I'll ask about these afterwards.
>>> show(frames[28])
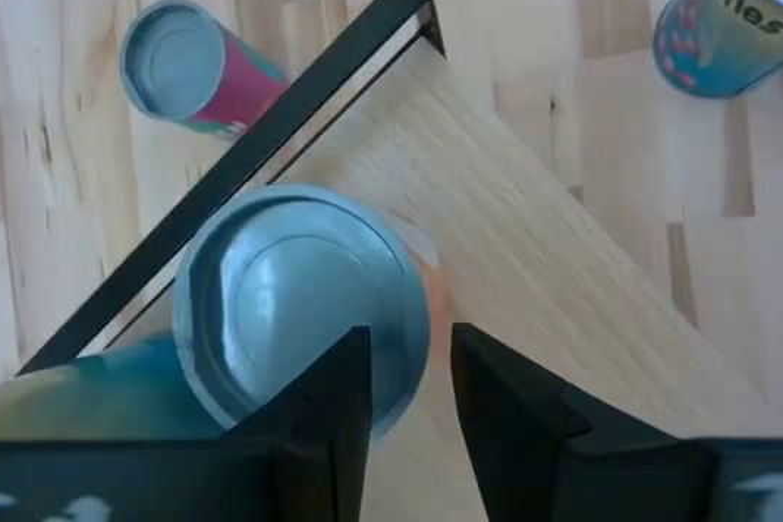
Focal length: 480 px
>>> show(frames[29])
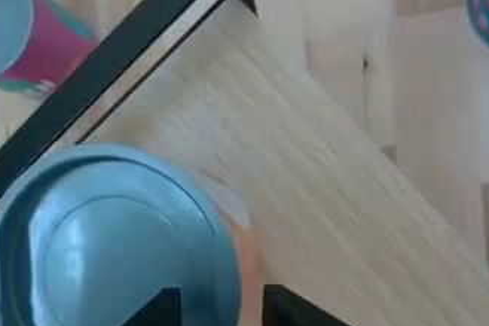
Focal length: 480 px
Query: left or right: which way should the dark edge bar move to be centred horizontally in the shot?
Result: right
